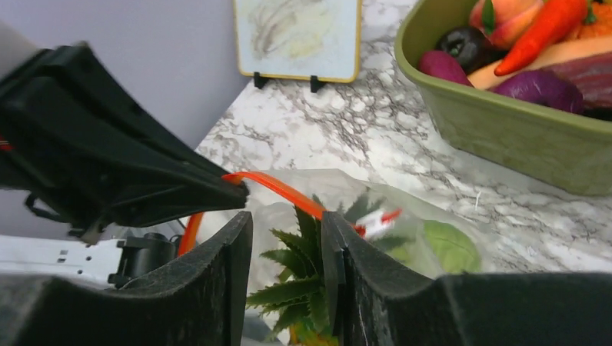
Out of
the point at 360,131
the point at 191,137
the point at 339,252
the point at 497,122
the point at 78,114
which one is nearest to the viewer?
the point at 339,252

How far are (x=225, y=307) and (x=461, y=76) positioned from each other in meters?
0.355

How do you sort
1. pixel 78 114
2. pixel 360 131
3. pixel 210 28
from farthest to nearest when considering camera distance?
pixel 210 28 → pixel 360 131 → pixel 78 114

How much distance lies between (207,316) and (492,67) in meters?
0.415

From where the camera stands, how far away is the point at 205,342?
0.072 m

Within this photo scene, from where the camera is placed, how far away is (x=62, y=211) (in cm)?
18.6

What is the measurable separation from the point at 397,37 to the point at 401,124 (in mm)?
171

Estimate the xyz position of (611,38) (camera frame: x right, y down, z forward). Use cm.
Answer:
(30.1, -13.2, 32.9)

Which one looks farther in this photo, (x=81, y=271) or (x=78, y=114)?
(x=81, y=271)

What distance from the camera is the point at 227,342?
0.311 feet

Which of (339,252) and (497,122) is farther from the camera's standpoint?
(497,122)

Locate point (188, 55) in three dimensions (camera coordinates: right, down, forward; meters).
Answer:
(-0.238, -0.237, 0.672)

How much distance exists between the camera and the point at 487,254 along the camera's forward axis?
382mm

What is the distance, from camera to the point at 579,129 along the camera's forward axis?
243 mm

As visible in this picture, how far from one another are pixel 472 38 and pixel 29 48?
1.335 ft

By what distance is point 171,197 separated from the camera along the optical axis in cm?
20.5

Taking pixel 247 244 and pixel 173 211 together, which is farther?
pixel 173 211

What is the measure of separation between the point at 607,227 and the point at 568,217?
3.2cm

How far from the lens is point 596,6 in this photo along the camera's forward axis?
0.375m

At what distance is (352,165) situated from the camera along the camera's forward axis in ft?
1.709

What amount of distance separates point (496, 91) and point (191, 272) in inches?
13.94

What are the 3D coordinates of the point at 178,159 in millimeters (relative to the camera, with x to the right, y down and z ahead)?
(-74, -8, 193)

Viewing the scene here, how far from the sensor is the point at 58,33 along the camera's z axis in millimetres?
520
